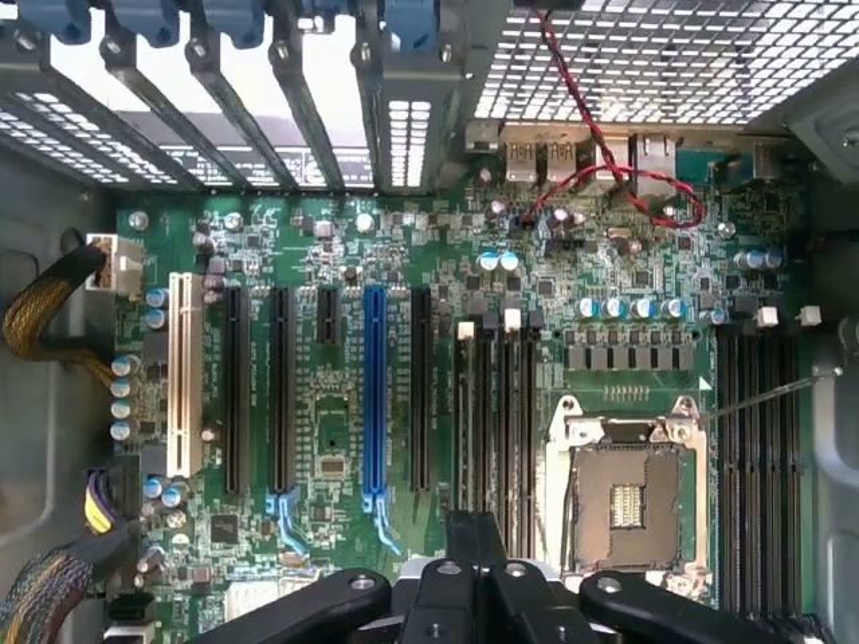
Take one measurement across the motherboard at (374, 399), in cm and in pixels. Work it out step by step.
Actual span ≈ 27.8 cm
Edges: (116, 418), (729, 375)
Apparent span = √((729 − 116)² + (418 − 375)²) = 615 px
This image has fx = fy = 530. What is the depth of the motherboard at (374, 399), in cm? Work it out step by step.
Depth = focal length × actual span / apparent span = 530 × 27.8 / 615 = 24.0 cm
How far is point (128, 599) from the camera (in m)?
0.227
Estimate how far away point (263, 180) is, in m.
0.224
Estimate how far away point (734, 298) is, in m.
0.245
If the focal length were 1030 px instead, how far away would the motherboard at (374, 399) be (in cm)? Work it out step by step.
Depth = focal length × actual span / apparent span = 1030 × 27.8 / 615 = 46.6 cm
